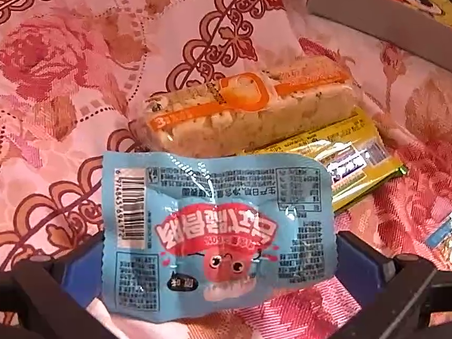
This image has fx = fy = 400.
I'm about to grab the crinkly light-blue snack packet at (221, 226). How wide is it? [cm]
6cm
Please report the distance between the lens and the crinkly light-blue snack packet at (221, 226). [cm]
14cm
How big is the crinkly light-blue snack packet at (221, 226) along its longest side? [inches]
3in
